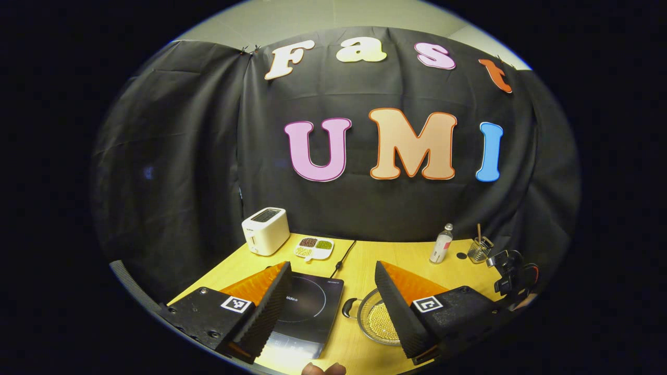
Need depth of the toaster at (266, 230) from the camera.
Somewhere near 22.6 inches.
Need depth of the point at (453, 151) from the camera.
Somewhere near 20.1 inches.
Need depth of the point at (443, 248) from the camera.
Somewhere near 18.3 inches.
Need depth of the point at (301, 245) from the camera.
Somewhere near 26.3 inches.
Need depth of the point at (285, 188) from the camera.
Somewhere near 29.8 inches.
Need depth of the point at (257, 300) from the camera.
Somewhere near 3.0 inches.
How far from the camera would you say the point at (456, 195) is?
22.1 inches.
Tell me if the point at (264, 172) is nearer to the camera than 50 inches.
yep
